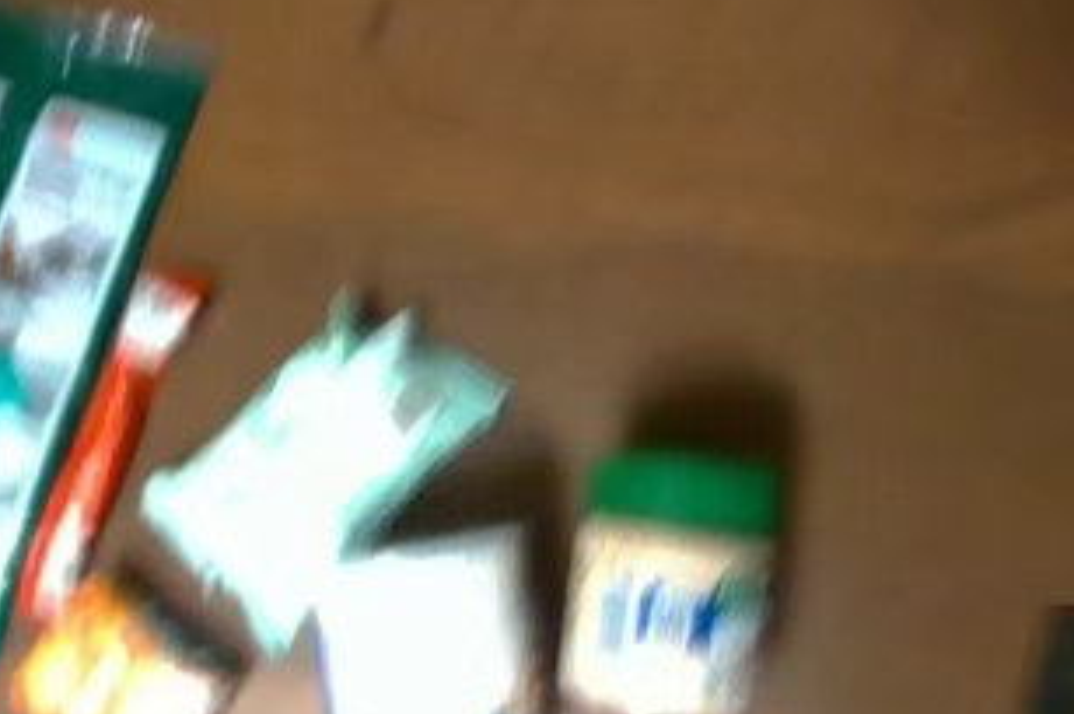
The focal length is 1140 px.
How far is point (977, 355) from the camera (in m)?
0.41
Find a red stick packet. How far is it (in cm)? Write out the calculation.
Location: (169, 295)
Edges: (28, 613), (176, 277)
Span in the image = sqrt((176 - 28)**2 + (613 - 277)**2) = 367 px
Actual span ~ 15.6 cm
Distance from the camera = focal length * actual span / span in the image = 1140 * 15.6 / 367 = 48.5 cm
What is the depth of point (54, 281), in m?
0.49
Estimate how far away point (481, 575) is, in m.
0.38
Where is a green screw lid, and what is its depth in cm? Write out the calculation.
Location: (683, 488)
Edges: (594, 478), (778, 500)
Span in the image = sqrt((778 - 594)**2 + (500 - 478)**2) = 185 px
Actual span ~ 6.1 cm
Distance from the camera = focal length * actual span / span in the image = 1140 * 6.1 / 185 = 37.6 cm
